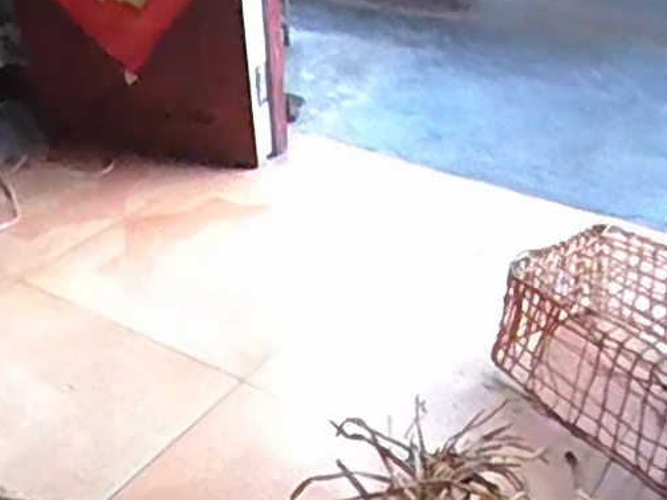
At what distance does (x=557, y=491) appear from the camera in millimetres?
1191

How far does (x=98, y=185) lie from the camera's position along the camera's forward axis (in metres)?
2.030

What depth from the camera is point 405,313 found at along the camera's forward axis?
5.469 ft

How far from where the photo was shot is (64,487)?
129.8cm

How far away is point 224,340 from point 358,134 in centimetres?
90.1

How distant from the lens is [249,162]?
2.127 meters

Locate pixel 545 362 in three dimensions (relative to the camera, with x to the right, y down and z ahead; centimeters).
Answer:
(34.1, 18.1, 134.8)

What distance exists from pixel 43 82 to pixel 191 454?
134.0 centimetres

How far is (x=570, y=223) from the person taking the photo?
67.79 inches

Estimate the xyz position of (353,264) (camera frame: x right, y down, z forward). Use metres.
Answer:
(0.042, 0.031, 1.775)

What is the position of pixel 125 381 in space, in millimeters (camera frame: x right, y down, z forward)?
(-368, 232, 1494)

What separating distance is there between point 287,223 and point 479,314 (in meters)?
0.492

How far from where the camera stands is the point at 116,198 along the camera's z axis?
77.39 inches

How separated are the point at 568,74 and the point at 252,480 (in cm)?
174.7

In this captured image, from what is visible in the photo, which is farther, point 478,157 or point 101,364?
point 478,157

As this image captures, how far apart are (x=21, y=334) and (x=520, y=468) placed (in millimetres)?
949

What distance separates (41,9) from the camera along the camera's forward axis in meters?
2.105

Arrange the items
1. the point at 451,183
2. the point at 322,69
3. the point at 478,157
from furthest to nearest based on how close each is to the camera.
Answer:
the point at 322,69 → the point at 478,157 → the point at 451,183

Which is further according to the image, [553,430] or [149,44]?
[149,44]

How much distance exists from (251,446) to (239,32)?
1075mm

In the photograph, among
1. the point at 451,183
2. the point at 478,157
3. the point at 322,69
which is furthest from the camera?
the point at 322,69

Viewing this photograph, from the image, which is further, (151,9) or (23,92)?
(23,92)

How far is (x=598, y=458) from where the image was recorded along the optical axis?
50.94 inches
